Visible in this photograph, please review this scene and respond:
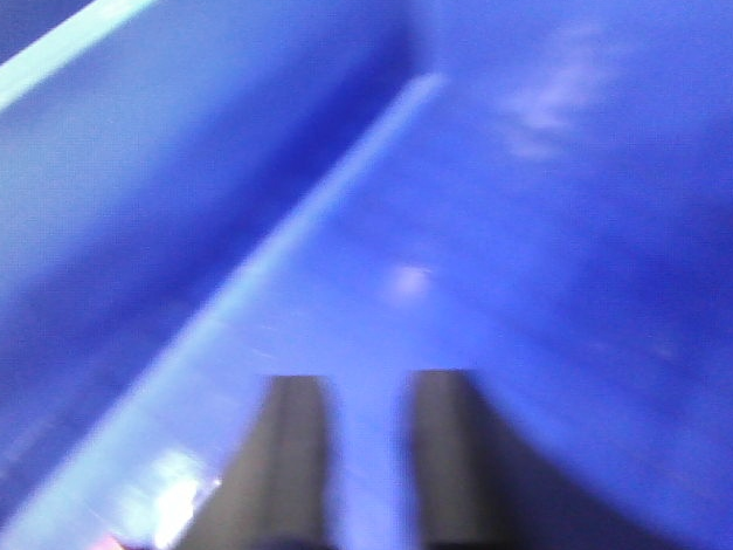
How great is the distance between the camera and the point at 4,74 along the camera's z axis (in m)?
0.23

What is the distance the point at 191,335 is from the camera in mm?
363

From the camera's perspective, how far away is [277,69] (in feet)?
1.13

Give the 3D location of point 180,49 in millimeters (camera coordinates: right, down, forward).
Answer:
(-89, -108, 274)

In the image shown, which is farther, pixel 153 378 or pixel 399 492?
pixel 153 378

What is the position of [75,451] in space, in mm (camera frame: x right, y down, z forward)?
(-162, 98, 328)

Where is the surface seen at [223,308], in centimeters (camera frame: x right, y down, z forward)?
(-9.1, 2.1, 37.2)

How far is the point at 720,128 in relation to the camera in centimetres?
34.9

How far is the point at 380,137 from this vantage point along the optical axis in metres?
0.45

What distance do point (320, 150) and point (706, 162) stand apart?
0.843 ft

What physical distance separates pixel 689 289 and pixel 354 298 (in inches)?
8.39

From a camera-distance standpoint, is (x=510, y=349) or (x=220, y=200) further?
(x=220, y=200)

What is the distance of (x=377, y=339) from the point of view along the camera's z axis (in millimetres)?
360

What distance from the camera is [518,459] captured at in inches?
3.19

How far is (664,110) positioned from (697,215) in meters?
0.08

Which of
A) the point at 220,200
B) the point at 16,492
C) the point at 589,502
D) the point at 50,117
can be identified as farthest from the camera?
the point at 220,200

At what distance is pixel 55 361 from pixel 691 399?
0.36 meters

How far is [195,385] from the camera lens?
347 mm

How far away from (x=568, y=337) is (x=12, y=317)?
1.009 ft

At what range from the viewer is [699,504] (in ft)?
1.00

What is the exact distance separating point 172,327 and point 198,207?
7.7 centimetres

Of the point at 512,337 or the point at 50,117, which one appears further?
the point at 512,337

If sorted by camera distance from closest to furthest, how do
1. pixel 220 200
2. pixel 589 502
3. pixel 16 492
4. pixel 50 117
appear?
1. pixel 589 502
2. pixel 50 117
3. pixel 16 492
4. pixel 220 200
